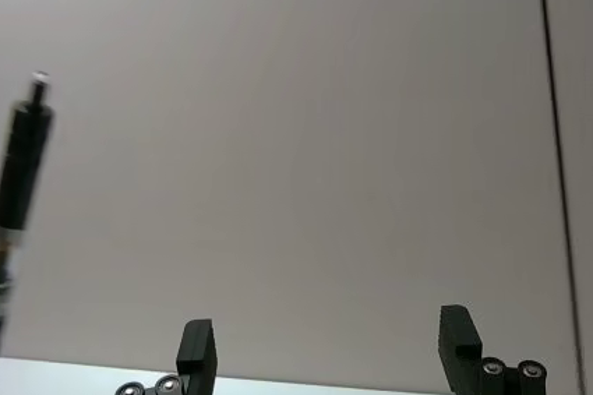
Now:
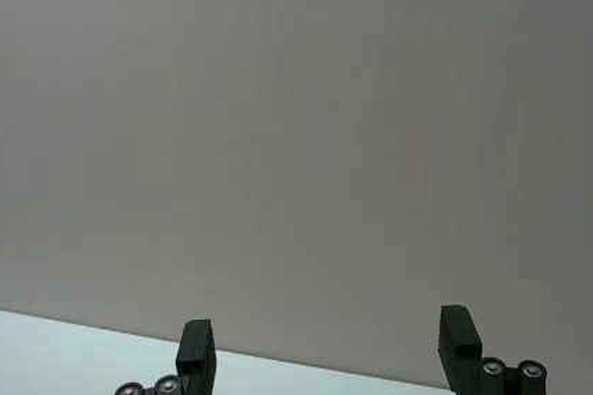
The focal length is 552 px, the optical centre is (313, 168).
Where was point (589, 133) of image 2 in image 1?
[497, 185]
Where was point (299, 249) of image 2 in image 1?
[284, 291]
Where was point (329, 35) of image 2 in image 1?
[287, 120]
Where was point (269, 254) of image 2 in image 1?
[260, 297]
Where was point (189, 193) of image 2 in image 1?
[187, 252]
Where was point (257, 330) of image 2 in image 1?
[257, 360]
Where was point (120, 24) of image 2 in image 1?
[114, 118]
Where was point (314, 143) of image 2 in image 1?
[285, 205]
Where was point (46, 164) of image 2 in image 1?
[62, 236]
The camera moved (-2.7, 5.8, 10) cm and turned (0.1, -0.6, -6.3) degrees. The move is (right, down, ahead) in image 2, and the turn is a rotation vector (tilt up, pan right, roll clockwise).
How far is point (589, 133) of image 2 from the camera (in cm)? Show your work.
Match in image 1: (497, 185)
Lens distortion: small
Without the rotation = (497, 185) rotated by (-0.1, 0.6, 6.3) degrees = (500, 207)
Shift in x = 500 - 589 = -89 px
Pixels from centre = 500 - 313 = 187 px
Depth = (focal length · move right - pixels from centre · move ahead) / shift = (552 · (-2.7) - 187 · 10) / (-89) = (-1490.4 - 1870) / (-89) = -3360.4 / (-89) = 37.8 cm
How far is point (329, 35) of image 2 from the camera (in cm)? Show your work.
Match in image 1: (287, 120)
Lens distortion: small
Without the rotation = (287, 120) rotated by (-0.1, 0.6, 6.3) degrees = (298, 119)
Shift in y = 119 - 35 = 84 px
Pixels from centre = 119 - 168 = -49 px
Depth = (focal length · move down - pixels from centre · move ahead) / shift = (552 · 5.8 - (-49) · 10) / 84 = (3201.6 - (-490)) / 84 = 3691.6 / 84 = 43.9 cm
